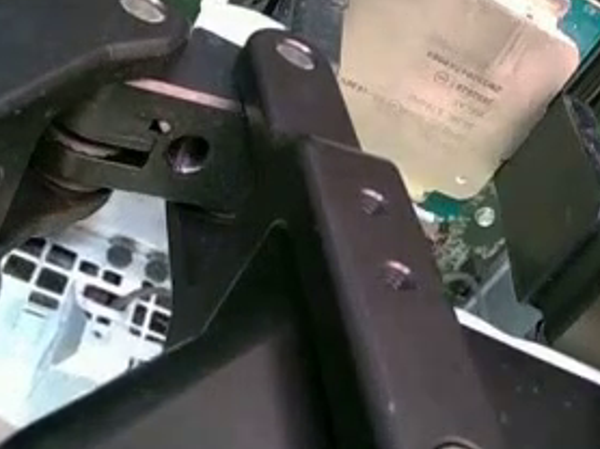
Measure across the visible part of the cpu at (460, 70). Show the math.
Actual size: about 4.2 cm
Edge pixels: (346, 5), (541, 117)
Size in pixels = sqrt((541 - 346)^2 + (117 - 5)^2) = 225 px
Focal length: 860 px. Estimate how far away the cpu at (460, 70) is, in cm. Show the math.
Depth = focal length * actual size / size in pixels = 860 * 4.2 / 225 = 16.1 cm
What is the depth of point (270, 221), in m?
0.092
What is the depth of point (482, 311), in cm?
33.6
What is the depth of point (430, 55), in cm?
14.9
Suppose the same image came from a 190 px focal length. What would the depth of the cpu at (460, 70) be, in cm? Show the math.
Depth = focal length * actual size / size in pixels = 190 * 4.2 / 225 = 3.5 cm
